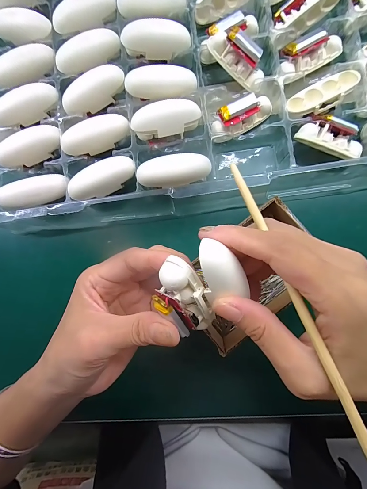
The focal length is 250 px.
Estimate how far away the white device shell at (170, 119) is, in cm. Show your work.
Endpoints: (130, 123), (201, 114)
Physical size ≈ 6.7 cm
Size in the image = √((201 - 130)² + (123 - 114)²) = 72 px
Distance from the camera = focal length · physical size / size in the image = 250 · 6.7 / 72 = 23.3 cm
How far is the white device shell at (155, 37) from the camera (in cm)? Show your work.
Endpoints: (120, 38), (191, 40)
Physical size ≈ 6.8 cm
Size in the image = √((191 - 120)² + (40 - 38)²) = 71 px
Distance from the camera = focal length · physical size / size in the image = 250 · 6.8 / 71 = 23.9 cm
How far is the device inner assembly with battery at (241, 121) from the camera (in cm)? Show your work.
Endpoints: (210, 130), (271, 102)
Physical size ≈ 6.6 cm
Size in the image = √((271 - 210)² + (130 - 102)²) = 67 px
Distance from the camera = focal length · physical size / size in the image = 250 · 6.6 / 67 = 24.6 cm
